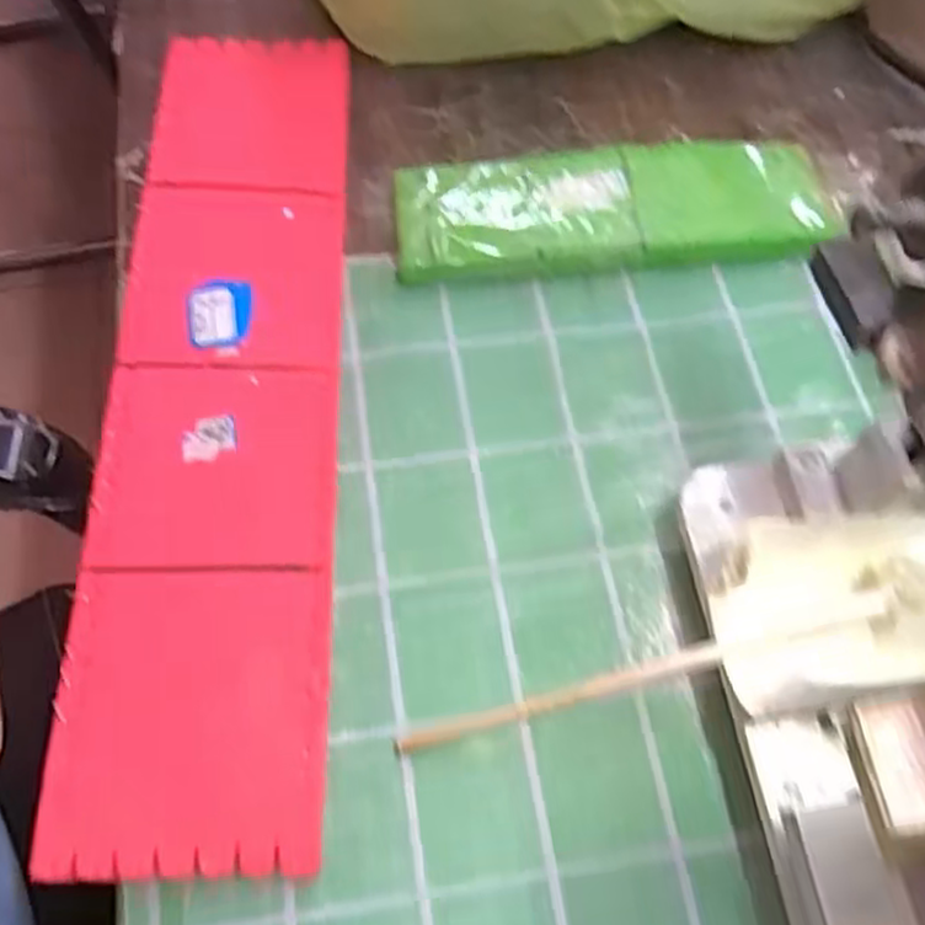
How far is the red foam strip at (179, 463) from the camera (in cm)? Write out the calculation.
Edges: (220, 40), (174, 876)
Physical size: about 30.5 cm
Size in pixels = sqrt((220 - 174)^2 + (876 - 40)^2) = 837 px
Focal length: about 880 px
Depth = focal length * physical size / size in pixels = 880 * 30.5 / 837 = 32.1 cm
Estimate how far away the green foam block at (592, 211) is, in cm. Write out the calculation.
Edges: (395, 228), (830, 195)
Physical size: about 17.8 cm
Size in pixels = sqrt((830 - 395)^2 + (228 - 195)^2) = 436 px
Depth = focal length * physical size / size in pixels = 880 * 17.8 / 436 = 35.9 cm
